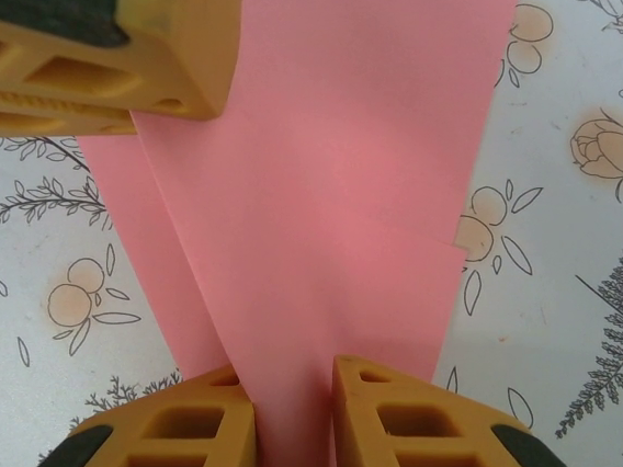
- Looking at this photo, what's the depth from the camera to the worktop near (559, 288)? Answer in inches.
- 4.2 in
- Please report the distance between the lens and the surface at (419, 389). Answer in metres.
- 0.076 m
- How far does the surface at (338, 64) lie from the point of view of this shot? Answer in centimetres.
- 10.7 cm
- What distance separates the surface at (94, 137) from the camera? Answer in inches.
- 4.0 in
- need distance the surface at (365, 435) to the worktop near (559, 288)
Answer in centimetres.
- 7.0 cm
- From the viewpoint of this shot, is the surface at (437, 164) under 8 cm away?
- nope
